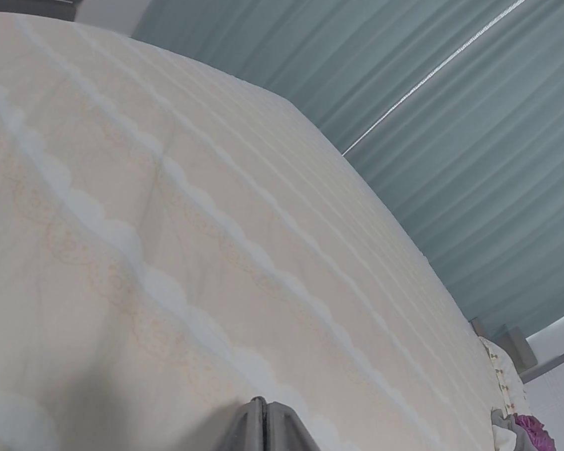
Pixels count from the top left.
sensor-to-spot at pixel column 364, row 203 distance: 67.6 cm
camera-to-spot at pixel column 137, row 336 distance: 8.5 cm
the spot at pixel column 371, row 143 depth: 132.1 cm
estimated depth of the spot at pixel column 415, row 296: 45.0 cm
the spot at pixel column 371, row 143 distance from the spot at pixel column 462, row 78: 59.6 cm
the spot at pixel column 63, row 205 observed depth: 9.7 cm
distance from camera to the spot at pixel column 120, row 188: 12.9 cm
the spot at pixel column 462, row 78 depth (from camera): 109.5 cm
